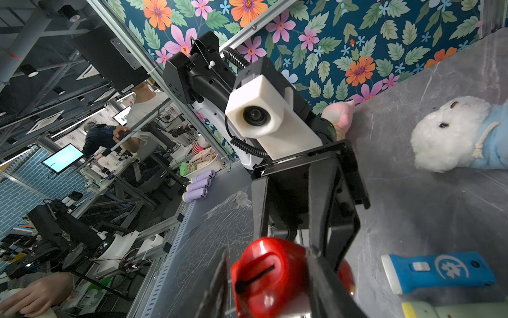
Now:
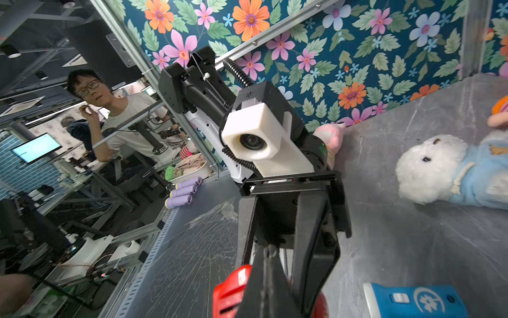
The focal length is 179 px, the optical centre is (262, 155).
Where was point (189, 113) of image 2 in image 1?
[196, 103]
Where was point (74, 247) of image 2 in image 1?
[105, 243]
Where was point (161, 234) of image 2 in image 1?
[181, 226]
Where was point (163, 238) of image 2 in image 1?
[183, 229]
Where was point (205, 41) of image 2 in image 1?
[206, 30]
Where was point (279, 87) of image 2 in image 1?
[283, 71]
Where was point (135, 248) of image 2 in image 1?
[160, 240]
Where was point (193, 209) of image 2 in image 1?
[209, 200]
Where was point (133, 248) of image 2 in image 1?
[157, 241]
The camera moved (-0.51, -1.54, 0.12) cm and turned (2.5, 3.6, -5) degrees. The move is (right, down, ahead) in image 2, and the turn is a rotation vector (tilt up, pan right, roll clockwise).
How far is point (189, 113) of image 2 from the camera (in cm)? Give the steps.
Same point in image 1: (196, 103)
Lens distortion: small
With the camera's turn undone = (196, 103) rotated by (-2.5, -3.6, 5) degrees = (188, 104)
Disparity in y = 104 − 113 = -9 px, too small to triangulate
Estimated depth ≈ 35.5 cm
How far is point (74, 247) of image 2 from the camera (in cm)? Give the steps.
Same point in image 1: (105, 243)
Lens distortion: small, but non-square pixels can throw off triangulation
Estimated depth ≈ 74.8 cm
